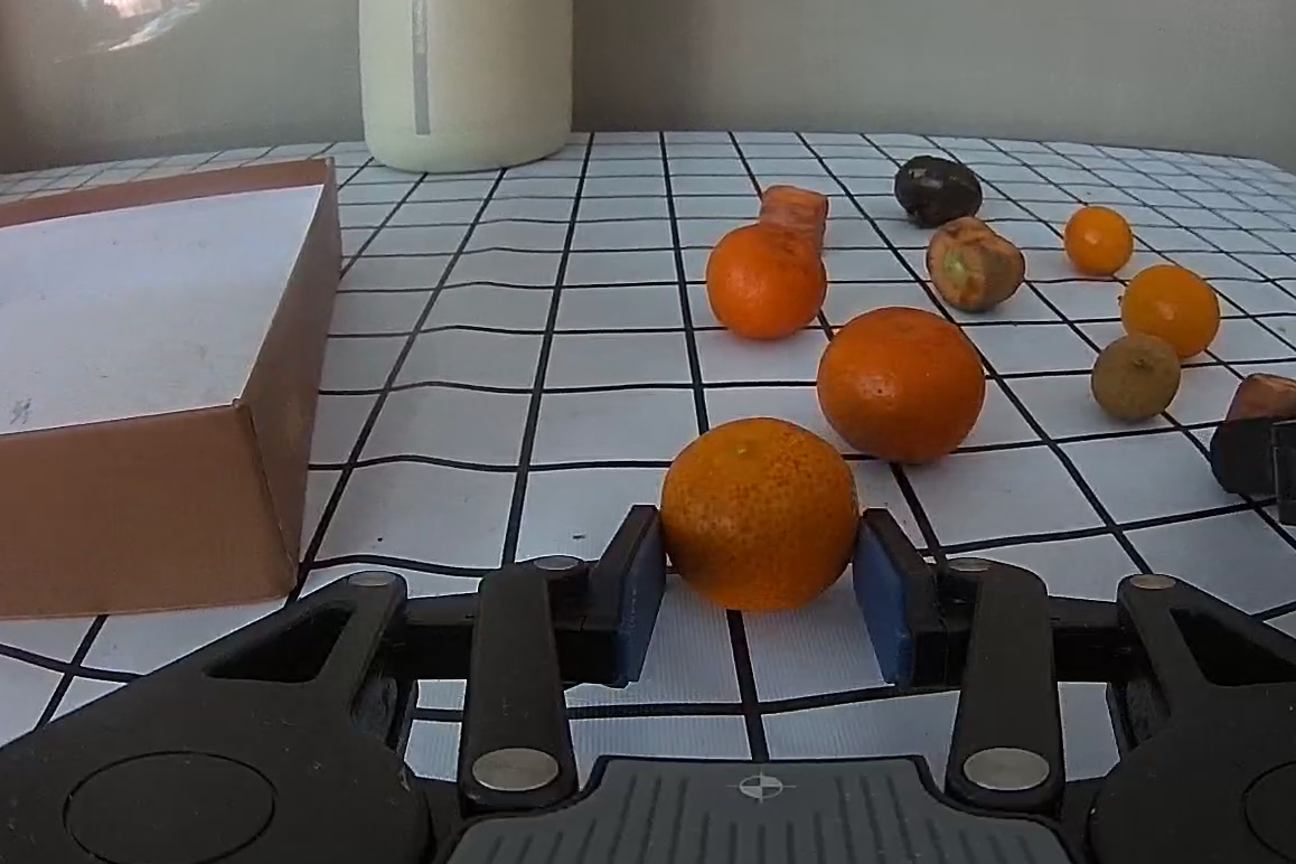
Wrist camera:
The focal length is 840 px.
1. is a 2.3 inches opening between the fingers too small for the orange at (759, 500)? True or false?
false
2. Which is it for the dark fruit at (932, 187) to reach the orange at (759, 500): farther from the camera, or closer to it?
closer
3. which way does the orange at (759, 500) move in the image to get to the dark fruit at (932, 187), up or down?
up
